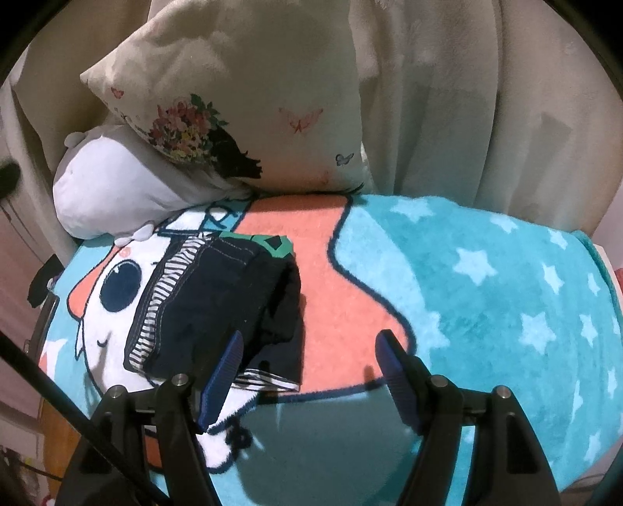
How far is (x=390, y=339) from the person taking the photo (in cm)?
9.7

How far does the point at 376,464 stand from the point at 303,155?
0.29 meters

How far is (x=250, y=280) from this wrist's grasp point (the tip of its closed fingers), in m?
0.07

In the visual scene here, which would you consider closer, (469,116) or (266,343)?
(266,343)

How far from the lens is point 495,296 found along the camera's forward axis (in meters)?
0.19

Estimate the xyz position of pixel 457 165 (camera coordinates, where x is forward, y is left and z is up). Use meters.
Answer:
(0.258, -0.203, 0.139)

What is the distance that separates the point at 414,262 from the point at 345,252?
0.242 feet

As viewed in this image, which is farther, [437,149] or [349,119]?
[437,149]

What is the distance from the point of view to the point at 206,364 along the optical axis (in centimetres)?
8.0

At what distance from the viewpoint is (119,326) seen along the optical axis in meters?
0.22

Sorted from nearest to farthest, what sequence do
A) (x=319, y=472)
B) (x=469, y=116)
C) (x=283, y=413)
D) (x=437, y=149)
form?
(x=319, y=472)
(x=283, y=413)
(x=469, y=116)
(x=437, y=149)

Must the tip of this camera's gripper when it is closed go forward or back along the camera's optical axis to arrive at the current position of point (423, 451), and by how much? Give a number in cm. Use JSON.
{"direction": "back", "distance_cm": 8.7}

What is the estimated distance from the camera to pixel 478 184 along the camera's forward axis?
26.8cm

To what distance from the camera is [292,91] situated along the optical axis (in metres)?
0.17

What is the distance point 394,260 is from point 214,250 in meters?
0.17

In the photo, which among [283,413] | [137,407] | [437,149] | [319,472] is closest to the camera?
[137,407]

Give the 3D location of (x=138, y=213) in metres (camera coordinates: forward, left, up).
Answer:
(0.292, 0.258, 0.082)

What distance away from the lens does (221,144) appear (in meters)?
0.22

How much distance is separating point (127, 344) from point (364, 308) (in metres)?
0.22

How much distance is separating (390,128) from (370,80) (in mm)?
64

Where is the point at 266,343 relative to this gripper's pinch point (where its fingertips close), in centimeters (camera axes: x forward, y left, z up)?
(4.0, 3.1, -2.0)

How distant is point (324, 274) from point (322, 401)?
0.392 ft

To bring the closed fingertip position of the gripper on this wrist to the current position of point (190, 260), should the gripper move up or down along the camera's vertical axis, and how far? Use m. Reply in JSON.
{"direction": "up", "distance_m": 0.043}

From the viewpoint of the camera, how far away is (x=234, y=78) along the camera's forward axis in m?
0.15

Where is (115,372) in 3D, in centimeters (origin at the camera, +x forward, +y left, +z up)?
(18.1, 21.3, -11.6)

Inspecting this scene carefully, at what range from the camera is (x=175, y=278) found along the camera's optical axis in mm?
187

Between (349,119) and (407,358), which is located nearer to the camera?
(407,358)
